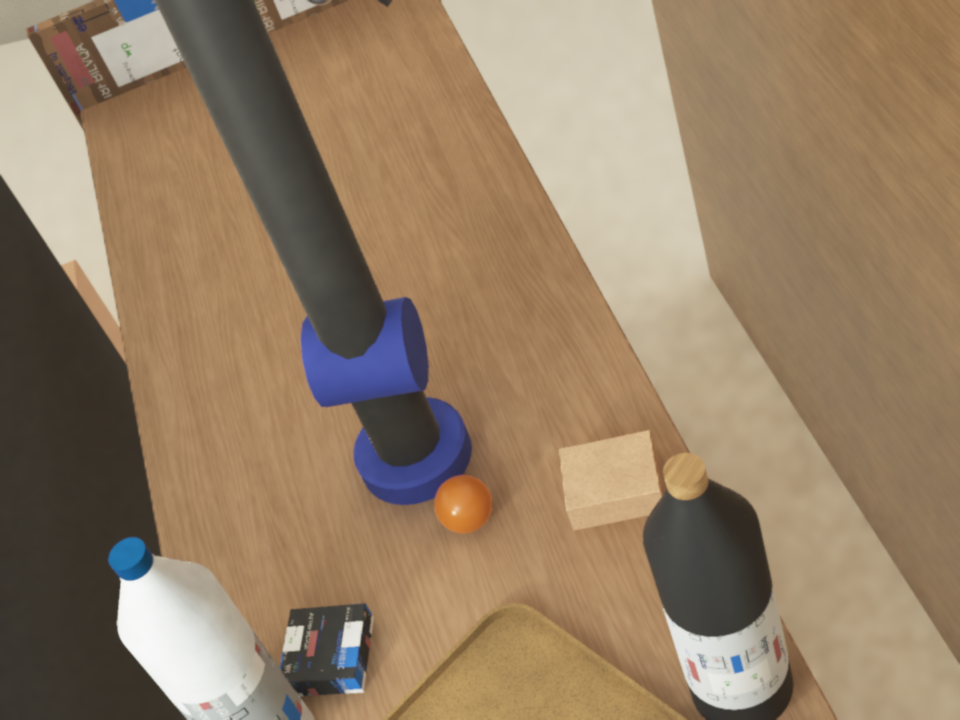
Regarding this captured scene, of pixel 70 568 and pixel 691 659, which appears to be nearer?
pixel 691 659

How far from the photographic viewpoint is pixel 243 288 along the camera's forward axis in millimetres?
1792

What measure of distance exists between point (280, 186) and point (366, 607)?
42.1 cm

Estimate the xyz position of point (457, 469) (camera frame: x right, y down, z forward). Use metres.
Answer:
(-0.023, 0.110, 1.494)

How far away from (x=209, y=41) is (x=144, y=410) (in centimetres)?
66.7

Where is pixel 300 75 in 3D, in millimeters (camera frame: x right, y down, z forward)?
(-250, -396, 2059)

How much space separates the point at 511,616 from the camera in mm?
1378

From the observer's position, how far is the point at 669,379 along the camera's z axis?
8.666ft

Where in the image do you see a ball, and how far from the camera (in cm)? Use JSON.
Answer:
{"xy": [463, 504], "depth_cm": 142.0}

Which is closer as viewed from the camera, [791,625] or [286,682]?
[286,682]

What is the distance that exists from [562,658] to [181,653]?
1.162 ft

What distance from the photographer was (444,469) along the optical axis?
1.48 meters

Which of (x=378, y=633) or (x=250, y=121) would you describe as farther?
(x=378, y=633)

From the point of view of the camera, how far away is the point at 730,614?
1.11 meters

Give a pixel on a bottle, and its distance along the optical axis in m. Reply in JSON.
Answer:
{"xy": [197, 641], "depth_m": 1.168}

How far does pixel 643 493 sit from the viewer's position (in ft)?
4.57

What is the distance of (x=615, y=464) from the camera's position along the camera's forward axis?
1.42 metres

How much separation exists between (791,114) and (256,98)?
2.904ft

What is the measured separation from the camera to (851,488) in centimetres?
235.7
